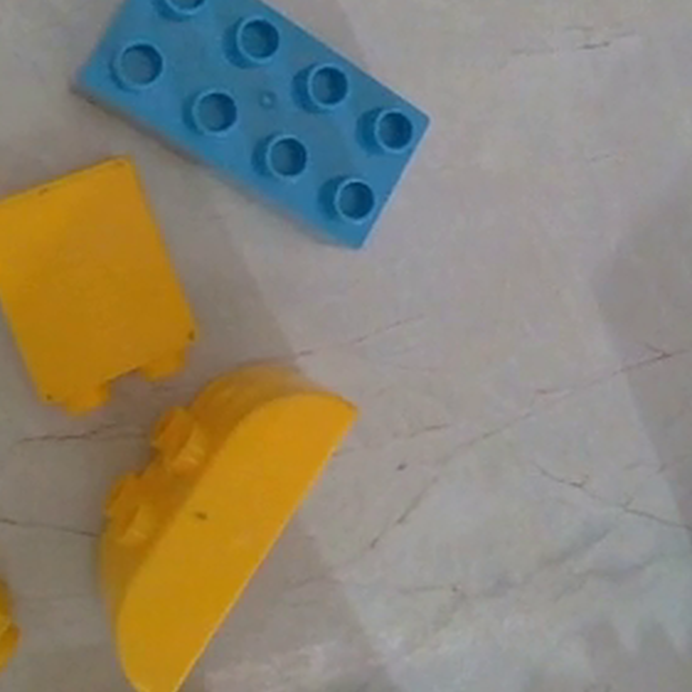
**Question:** Tell me if the blue brick at <254, 92> is wider than 2 inches.
**Answer:** no

**Question:** What would a ruler say the yellow curved brick at <210, 496> is, lengthwise (inches)? Tell me briefly.
**Answer:** close to 2.2 inches

**Question:** Actual length of the blue brick at <254, 92>, please. Answer in inches. Tell me briefly.
**Answer:** Probably 2.5 inches.

**Question:** Give me the depth of the yellow curved brick at <210, 496>. Answer in inches. Tell me briefly.
**Answer:** Roughly 6.7 inches from the viewpoint.

**Question:** From where this photo was taken, how far away is the blue brick at <254, 92> (inches)? Tell me briefly.
**Answer:** That's 7.3 inches.

